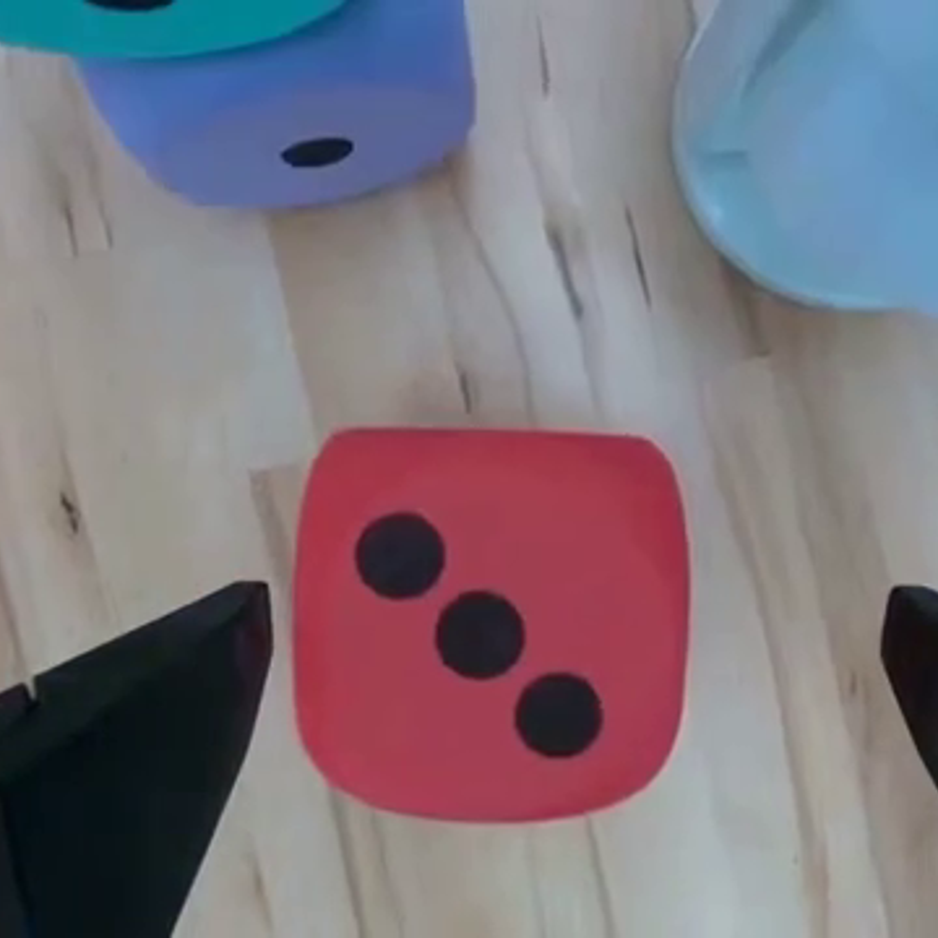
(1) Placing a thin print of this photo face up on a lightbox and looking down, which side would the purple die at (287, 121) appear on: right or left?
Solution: left
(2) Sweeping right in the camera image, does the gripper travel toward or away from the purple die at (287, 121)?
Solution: away from
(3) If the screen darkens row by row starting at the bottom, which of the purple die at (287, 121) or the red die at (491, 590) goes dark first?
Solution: the red die
